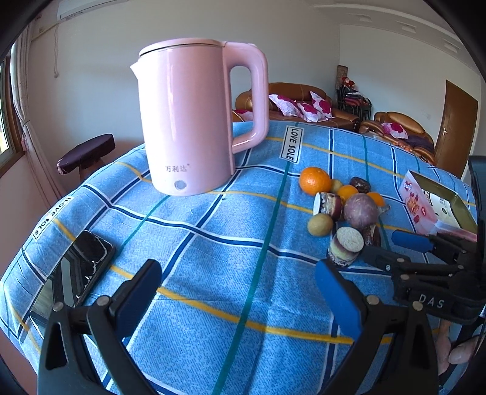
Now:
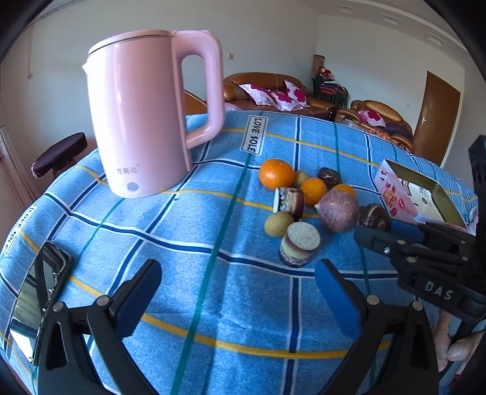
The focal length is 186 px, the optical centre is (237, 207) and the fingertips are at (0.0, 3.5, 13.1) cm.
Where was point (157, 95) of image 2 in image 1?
[210, 101]
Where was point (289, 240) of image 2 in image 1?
[338, 242]
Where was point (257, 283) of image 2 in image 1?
[303, 274]
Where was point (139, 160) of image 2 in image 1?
[189, 160]
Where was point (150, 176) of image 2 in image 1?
[198, 176]
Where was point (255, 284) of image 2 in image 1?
[302, 275]
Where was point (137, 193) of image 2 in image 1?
[184, 191]
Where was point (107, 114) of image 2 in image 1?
[160, 114]
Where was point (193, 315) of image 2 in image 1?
[244, 303]
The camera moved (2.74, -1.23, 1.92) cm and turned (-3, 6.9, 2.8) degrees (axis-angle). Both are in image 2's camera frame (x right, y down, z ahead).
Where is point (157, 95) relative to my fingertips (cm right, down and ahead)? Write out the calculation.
Match in image 1: (210, 101)
Lens distortion: too large to triangulate
Estimated depth ~ 17.0 cm
Right of the camera ~ -9.1 cm
Down from the camera ~ -12.8 cm
From the fingertips = (right, down, depth) - fingertips = (-9.1, -12.8, 17.0) - (0.0, 3.5, 13.1) = (-9.1, -16.3, 3.9) cm
Is that point where the fingertips would close? no
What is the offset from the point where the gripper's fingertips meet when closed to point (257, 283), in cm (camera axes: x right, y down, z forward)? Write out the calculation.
Match in image 1: (303, 274)
Lens distortion: too large to triangulate
Estimated depth ~ 14.5 cm
Right of the camera ~ 1.7 cm
Down from the camera ~ 6.3 cm
From the fingertips = (right, down, depth) - fingertips = (1.7, 6.3, 14.5) - (0.0, 3.5, 13.1) = (1.7, 2.8, 1.4) cm
Is that point where the fingertips would close? no
